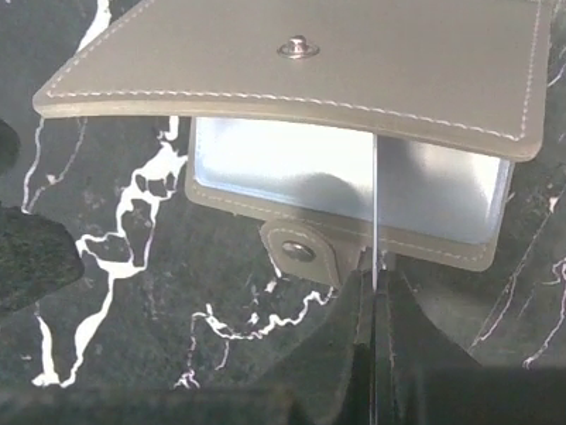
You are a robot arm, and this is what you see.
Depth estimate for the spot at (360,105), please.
11 centimeters
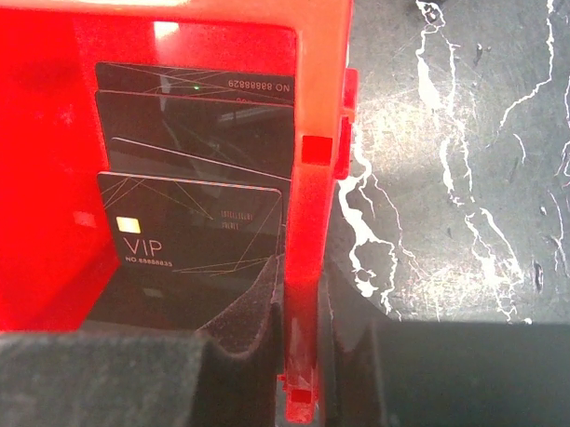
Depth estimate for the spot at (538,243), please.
20 centimeters
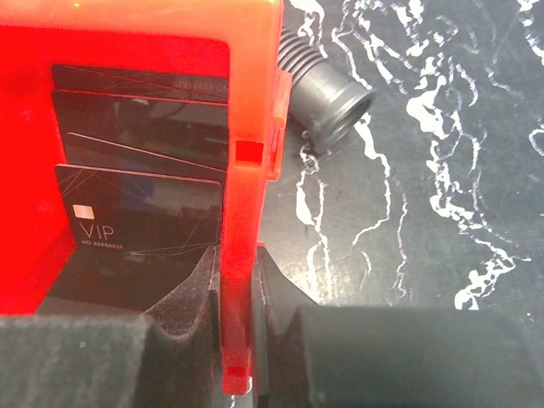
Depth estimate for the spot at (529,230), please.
28 centimeters
